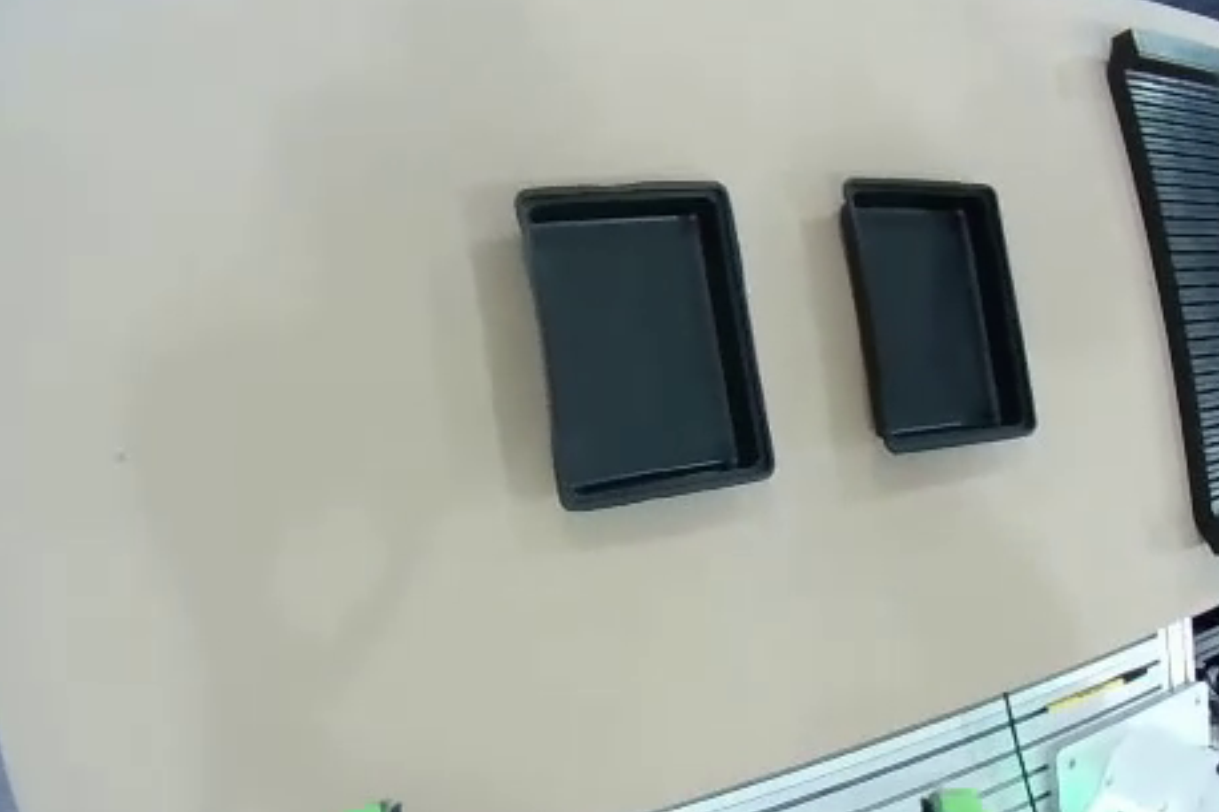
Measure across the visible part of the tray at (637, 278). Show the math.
Actual span ≈ 12.8 cm
Edges: (543, 352), (745, 318)
Span in pixels = √((745 - 543)² + (352 - 318)²) = 205 px
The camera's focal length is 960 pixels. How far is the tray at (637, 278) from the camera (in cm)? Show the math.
Depth = focal length · actual span / span in pixels = 960 · 12.8 / 205 = 59.9 cm
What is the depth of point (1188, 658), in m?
0.969
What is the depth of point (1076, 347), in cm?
72.5
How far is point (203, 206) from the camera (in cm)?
49.1
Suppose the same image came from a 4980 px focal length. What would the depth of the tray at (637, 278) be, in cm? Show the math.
Depth = focal length · actual span / span in pixels = 4980 · 12.8 / 205 = 310.9 cm
